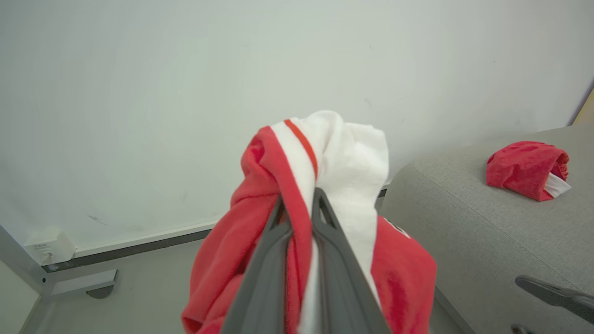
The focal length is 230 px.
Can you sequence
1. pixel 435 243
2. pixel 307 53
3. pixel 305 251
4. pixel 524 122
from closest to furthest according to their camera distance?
pixel 305 251 → pixel 435 243 → pixel 307 53 → pixel 524 122

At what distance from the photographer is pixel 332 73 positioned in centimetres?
67.7

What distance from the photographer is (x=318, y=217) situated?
8.7 centimetres

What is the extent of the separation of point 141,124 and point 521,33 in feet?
4.414

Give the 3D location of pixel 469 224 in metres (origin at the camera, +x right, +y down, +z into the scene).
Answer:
(0.367, 0.101, 0.481)

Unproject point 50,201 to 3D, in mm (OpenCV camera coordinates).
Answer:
(-698, 67, 601)

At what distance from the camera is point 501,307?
0.421 metres

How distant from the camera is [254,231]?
9.3 cm

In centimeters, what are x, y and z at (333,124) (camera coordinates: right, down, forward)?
(1.8, -2.8, 11.9)

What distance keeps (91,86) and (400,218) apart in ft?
2.837

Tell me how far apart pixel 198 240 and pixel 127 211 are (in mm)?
247

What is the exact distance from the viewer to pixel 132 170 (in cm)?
63.6

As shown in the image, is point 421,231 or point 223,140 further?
point 223,140

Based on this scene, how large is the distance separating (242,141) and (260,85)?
175mm

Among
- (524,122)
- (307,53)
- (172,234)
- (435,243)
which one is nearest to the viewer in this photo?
(435,243)

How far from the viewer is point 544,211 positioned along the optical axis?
433mm

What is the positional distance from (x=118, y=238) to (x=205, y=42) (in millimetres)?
670

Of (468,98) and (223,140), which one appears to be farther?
(468,98)

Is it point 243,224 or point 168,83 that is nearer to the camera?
point 243,224

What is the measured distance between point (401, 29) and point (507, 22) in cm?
46.4

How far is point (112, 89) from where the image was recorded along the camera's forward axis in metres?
0.526

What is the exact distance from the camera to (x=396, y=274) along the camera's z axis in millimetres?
107

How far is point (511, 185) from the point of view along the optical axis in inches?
18.72
